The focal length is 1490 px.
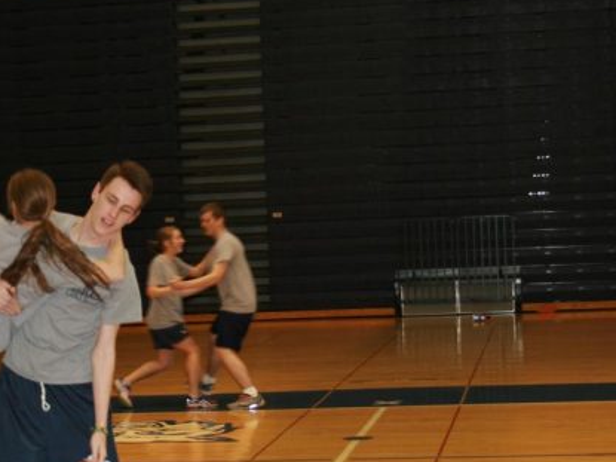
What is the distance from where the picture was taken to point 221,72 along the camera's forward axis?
77.4ft

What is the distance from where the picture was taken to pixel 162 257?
40.6ft

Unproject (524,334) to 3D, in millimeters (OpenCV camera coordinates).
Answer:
(2724, 1313, 19017)

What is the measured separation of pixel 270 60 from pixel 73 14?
3.26m

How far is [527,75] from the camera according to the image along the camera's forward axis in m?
23.0

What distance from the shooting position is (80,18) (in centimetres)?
2359

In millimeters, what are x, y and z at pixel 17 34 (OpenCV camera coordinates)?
(-4668, -3152, 23672)

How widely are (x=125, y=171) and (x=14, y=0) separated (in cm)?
1931

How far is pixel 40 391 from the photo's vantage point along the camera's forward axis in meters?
5.11

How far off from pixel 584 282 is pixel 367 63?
4.72 metres

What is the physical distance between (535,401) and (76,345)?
742 cm

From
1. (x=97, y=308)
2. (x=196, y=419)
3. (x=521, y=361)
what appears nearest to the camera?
(x=97, y=308)

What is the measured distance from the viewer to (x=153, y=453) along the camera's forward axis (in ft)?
32.5

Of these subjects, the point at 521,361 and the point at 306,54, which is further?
the point at 306,54

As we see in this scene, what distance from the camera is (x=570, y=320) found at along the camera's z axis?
21622mm

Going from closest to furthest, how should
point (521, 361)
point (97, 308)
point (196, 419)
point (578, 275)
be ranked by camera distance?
point (97, 308) → point (196, 419) → point (521, 361) → point (578, 275)

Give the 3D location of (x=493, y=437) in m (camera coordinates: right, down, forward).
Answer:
(1.26, 1.40, 10.21)

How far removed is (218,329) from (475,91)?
1146 centimetres

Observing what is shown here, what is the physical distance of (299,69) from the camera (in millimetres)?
23342

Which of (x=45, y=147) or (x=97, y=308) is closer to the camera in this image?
(x=97, y=308)

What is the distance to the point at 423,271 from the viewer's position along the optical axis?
912 inches

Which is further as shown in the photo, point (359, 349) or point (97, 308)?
point (359, 349)

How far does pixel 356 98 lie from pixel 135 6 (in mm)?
3803
